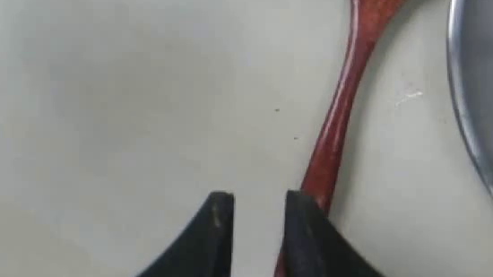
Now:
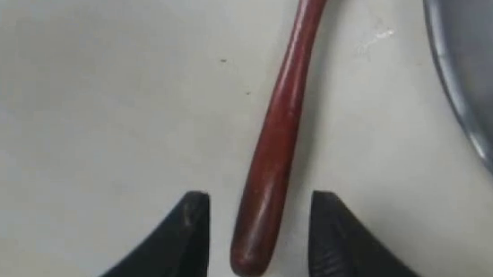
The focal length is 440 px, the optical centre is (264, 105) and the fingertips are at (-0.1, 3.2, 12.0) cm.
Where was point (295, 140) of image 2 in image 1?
[335, 180]
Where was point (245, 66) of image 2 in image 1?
[294, 116]
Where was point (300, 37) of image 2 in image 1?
[343, 94]
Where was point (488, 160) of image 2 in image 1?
out of view
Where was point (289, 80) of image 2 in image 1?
[332, 129]
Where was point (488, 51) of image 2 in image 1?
out of view
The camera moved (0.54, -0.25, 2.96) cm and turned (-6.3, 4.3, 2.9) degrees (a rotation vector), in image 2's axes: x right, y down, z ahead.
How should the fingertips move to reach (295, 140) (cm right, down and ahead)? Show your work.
Same point in image 1: (335, 180)
Lens distortion: small
Corrected for the turn = (335, 180) rotated by (6.3, -4.3, -2.9) degrees = (303, 128)
Parallax in y = 128 − 140 = -12 px
Pixels from centre = 128 − 105 = 23 px
Depth = (focal length × move down − pixels from centre × move ahead) / parallax = (440 × (-0.25) − 23 × 2.96) / (-12) = (-110 − 68.08) / (-12) = -178.08 / (-12) = 14.8 cm
Right of the camera = (x − centre x) × depth / focal length = (295 − 264) × 14.8 / 440 = 1.0 cm
Down from the camera = (y − centre y) × depth / focal length = (140 − 105) × 14.8 / 440 = 1.2 cm
From the fingertips = (right, down, depth) − fingertips = (1.0, 1.2, 14.8) − (-0.1, 3.2, 12.0) = (1.1, -2.0, 2.8) cm
If I closed now, would that point be between the fingertips? no
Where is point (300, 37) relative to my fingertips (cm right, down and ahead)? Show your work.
Same point in image 1: (343, 94)
Lens distortion: small
Corrected for the turn = (343, 94) rotated by (6.3, -4.3, -2.9) degrees = (308, 42)
Parallax in x = 308 − 300 = 8 px, too small to triangulate
Estimated depth ≈ 13.9 cm
Right of the camera = (x − centre x) × depth / focal length = (300 − 264) × 13.9 / 440 = 1.1 cm
Down from the camera = (y − centre y) × depth / focal length = (37 − 105) × 13.9 / 440 = -2.1 cm
From the fingertips = (right, down, depth) − fingertips = (1.1, -2.1, 13.9) − (-0.1, 3.2, 12.0) = (1.2, -5.3, 1.9) cm
If I closed now, would that point be between the fingertips? no
